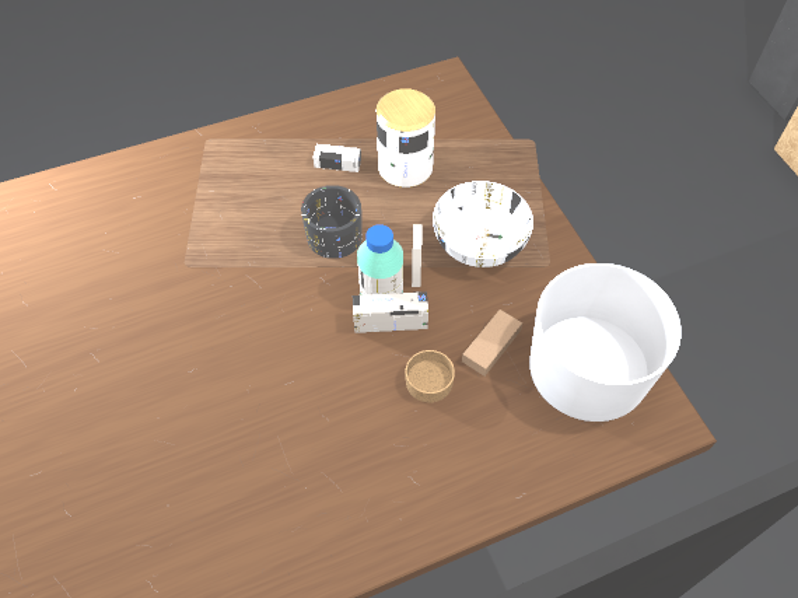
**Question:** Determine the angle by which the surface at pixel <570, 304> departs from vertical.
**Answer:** Around 4 degrees

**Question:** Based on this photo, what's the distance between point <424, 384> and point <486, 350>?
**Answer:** Around 81 millimetres

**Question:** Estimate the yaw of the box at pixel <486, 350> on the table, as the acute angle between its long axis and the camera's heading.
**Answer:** Around 37 degrees

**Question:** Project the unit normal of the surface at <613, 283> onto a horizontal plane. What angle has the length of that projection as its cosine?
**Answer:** Around 4 degrees

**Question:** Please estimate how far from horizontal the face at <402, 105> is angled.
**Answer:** Around 0 degrees

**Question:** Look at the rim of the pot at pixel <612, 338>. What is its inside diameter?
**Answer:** Around 145 millimetres

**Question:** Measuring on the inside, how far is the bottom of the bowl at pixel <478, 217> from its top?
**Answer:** Around 41 millimetres

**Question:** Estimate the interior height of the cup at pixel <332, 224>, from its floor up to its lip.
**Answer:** Around 50 millimetres

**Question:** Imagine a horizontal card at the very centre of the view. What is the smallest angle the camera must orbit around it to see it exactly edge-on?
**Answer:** Around 56 degrees

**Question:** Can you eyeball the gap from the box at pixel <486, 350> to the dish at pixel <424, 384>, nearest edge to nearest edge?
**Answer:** Around 18 millimetres

